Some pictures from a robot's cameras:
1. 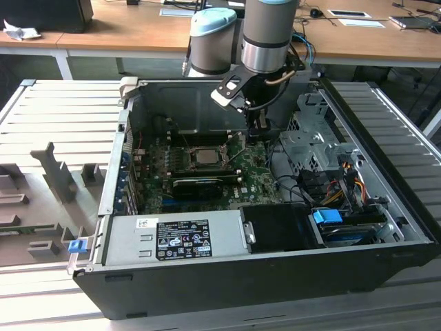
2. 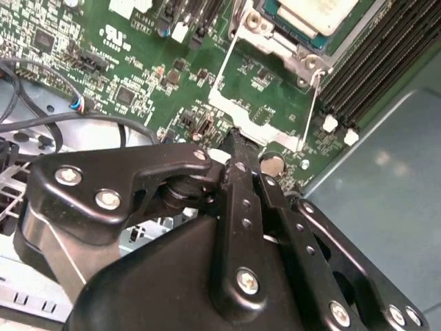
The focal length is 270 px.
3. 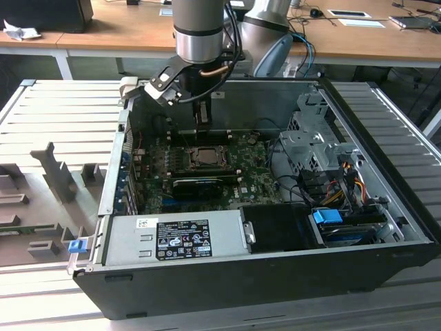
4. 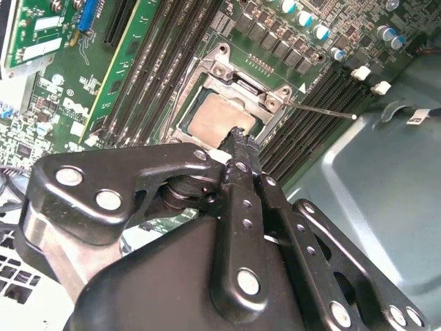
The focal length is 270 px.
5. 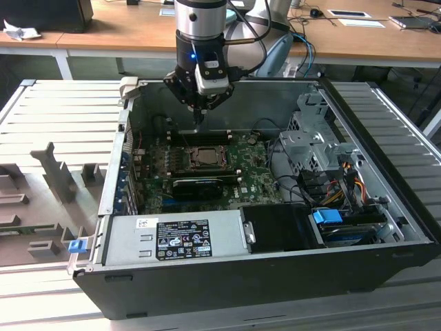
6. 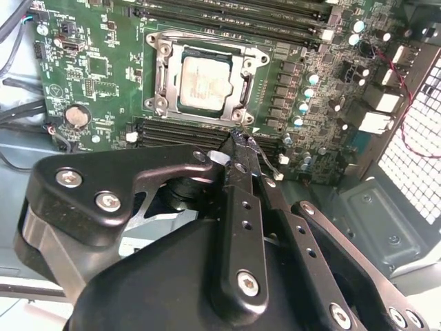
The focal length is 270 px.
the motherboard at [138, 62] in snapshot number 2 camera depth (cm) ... 18.0
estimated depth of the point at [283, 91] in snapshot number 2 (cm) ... 19.1
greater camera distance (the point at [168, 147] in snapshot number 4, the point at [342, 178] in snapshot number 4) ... point at [342, 178] in snapshot number 4
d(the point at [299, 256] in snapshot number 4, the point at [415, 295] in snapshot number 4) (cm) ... 9.3
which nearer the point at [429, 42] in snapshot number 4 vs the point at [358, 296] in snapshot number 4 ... point at [358, 296] in snapshot number 4
